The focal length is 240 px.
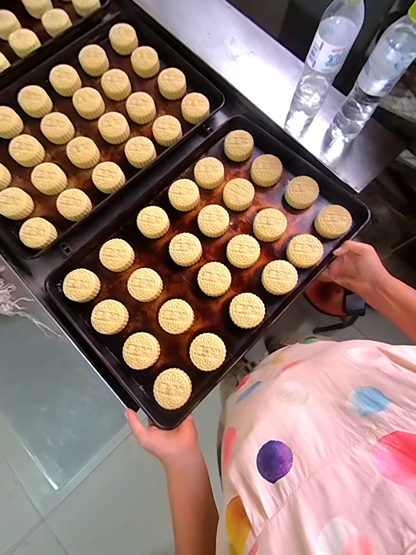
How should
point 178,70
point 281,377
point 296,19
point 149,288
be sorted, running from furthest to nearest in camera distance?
point 296,19, point 178,70, point 149,288, point 281,377

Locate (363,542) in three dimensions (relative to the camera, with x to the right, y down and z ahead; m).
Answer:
(0.101, 0.173, 0.159)

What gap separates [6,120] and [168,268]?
53.0 cm

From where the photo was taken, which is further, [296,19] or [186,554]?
[296,19]

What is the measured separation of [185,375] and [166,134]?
53.7 centimetres

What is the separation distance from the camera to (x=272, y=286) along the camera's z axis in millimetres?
484

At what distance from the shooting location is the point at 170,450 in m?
0.383

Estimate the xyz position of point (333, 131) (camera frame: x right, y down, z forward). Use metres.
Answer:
(0.281, -0.326, 0.545)

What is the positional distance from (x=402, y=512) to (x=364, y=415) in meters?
0.073

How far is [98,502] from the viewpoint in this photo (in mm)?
1288

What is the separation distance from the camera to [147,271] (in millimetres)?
503

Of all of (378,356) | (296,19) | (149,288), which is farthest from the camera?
(296,19)

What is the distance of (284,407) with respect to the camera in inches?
10.62

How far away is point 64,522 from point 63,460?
1232 millimetres

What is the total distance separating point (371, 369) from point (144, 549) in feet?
5.705

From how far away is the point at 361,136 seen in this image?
1.786 feet

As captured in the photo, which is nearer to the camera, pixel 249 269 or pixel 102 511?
pixel 249 269

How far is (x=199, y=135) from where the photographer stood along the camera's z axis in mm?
625

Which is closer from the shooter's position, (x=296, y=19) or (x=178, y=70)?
(x=178, y=70)

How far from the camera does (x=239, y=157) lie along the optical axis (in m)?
0.571

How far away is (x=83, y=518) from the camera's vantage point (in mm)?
1233

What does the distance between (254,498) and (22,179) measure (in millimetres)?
745

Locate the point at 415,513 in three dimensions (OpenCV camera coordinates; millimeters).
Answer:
(134, 153, 158)
